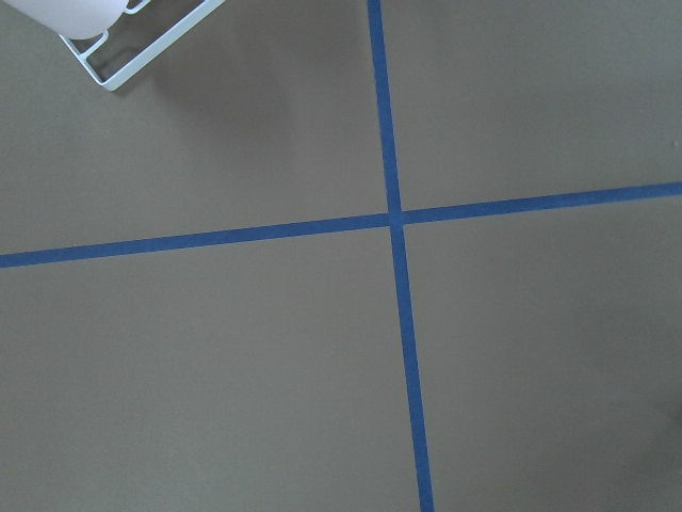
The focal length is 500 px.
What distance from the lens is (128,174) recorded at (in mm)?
377

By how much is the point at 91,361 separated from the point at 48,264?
3.21 inches

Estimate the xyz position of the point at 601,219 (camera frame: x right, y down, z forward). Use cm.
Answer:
(18.9, -2.9, 36.1)

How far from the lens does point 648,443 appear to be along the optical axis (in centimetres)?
36.2

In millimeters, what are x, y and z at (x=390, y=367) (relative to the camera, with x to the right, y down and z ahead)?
(37, 81, 370)

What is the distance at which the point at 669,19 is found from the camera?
1.169ft

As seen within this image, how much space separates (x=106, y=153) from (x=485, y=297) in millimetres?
306

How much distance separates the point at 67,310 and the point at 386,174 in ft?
0.869

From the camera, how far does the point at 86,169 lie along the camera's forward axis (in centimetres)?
37.8

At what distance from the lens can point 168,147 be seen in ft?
1.231

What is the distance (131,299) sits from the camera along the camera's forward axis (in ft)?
1.241

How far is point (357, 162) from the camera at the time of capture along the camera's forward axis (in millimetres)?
368

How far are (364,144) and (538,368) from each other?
0.685ft

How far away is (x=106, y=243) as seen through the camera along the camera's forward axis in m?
0.379

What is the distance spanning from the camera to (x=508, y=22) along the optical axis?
36.2 cm

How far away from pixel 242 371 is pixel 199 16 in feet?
0.881

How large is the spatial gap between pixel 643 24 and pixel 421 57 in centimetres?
16.2

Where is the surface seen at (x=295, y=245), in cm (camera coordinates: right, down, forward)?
(-3.4, -1.0, 37.2)
